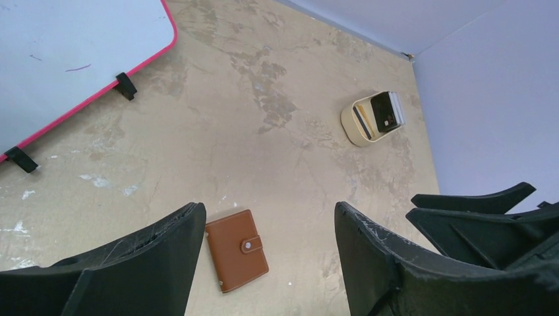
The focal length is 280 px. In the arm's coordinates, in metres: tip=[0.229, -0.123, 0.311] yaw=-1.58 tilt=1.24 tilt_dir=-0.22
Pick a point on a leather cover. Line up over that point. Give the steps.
Leather cover: at (233, 238)
Where the gripper would land: (164, 241)
Offset right in the image ≈ 0.096 m
Offset up in the image ≈ 0.008 m
Image right, in the arm's axes = (cos(yaw), sin(yaw)) = (cos(-1.58), sin(-1.58)) = (-0.009, -1.000)
Image up, in the arm's axes = (-sin(yaw), cos(yaw)) = (1.000, -0.009)
Move = offset right × image right + offset up × image up = 0.096 × (-0.009, -1.000) + 0.008 × (1.000, -0.009) = (0.007, -0.096) m
New position = tip + move = (0.229, -0.123) + (0.007, -0.096) = (0.236, -0.219) m
Length of the move = √(0.007² + (-0.096)²) = 0.096 m
Lined up already (within 0.02 m)? 0.096 ≥ 0.02, so no
